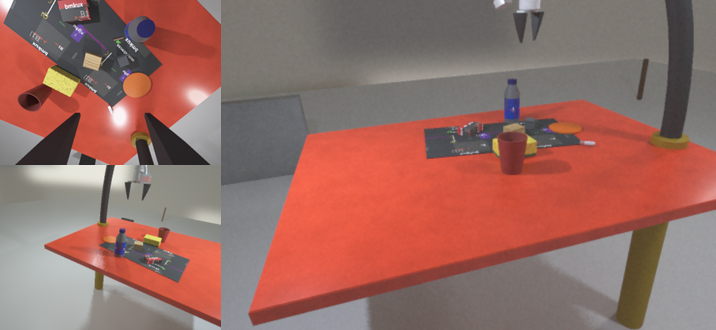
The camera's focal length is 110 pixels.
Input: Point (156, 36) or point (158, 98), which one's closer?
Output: Point (156, 36) is nearer the lens.
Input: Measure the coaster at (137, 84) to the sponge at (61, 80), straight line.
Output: I get 10.1 inches.
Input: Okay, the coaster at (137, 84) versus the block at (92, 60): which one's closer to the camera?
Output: That's the block.
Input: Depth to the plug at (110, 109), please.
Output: Around 16.7 inches.
